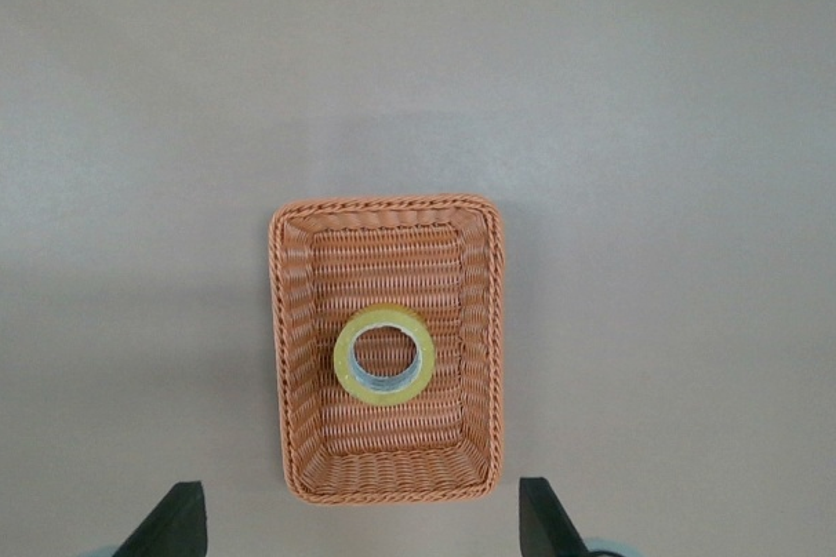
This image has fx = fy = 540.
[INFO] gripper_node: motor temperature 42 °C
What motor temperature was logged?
The logged motor temperature was 42 °C.
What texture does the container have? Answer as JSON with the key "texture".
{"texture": "woven"}
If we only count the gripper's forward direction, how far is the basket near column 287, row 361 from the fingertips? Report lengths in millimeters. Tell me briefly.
415 mm or so.
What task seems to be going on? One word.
Pick-and-place
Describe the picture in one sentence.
A roll of yellowish tape lies in a rectangular orange-brown woven basket on a plain grey surface, with two dark gripper fingers at the bottom edge.
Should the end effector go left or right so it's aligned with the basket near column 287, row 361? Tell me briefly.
Left, no doubt.
